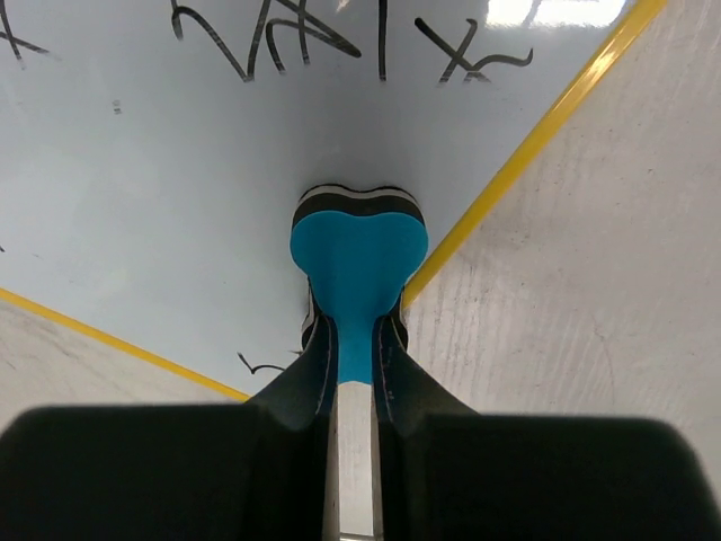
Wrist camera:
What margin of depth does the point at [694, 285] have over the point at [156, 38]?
approximately 2.6 cm

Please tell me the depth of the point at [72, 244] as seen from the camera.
approximately 16.8 cm

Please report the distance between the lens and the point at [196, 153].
approximately 14.1 cm

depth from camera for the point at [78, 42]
approximately 12.6 cm

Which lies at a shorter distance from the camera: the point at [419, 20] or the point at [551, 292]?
the point at [419, 20]

